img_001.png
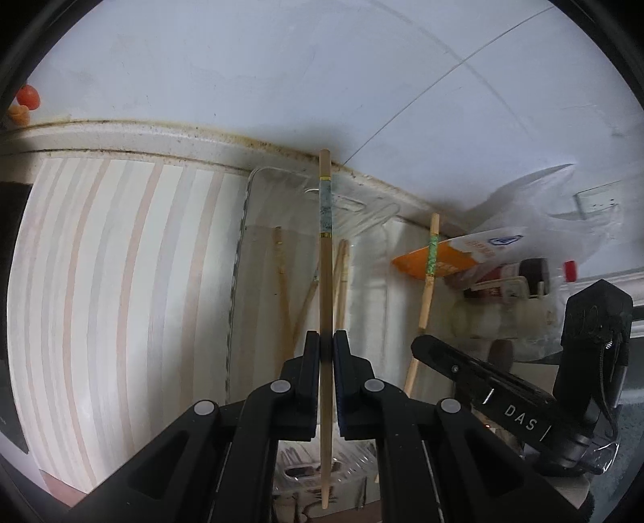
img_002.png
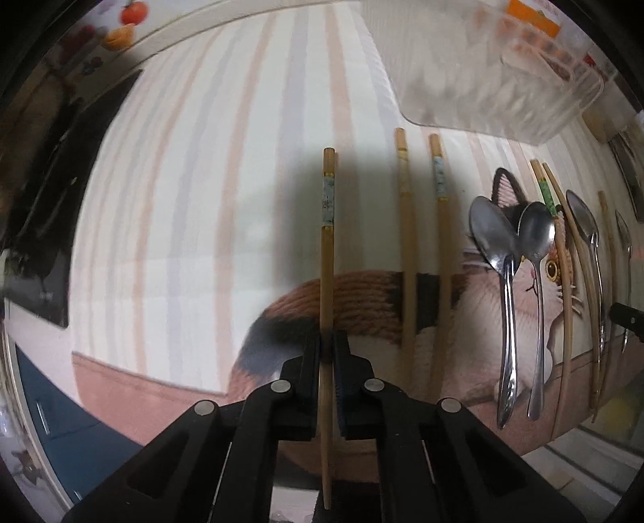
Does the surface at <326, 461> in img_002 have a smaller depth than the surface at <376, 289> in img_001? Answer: Yes.
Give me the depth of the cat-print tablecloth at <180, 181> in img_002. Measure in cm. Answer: About 16.8 cm.
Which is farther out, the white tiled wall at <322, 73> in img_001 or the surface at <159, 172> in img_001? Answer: The surface at <159, 172> in img_001.
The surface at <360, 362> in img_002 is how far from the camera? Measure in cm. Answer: About 9.6 cm.
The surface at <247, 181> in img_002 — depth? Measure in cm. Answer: About 16.1 cm.
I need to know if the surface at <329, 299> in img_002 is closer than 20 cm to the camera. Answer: Yes.
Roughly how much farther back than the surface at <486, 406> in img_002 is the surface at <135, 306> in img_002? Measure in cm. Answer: About 3.7 cm.
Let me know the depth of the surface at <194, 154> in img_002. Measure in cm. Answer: About 17.0 cm.
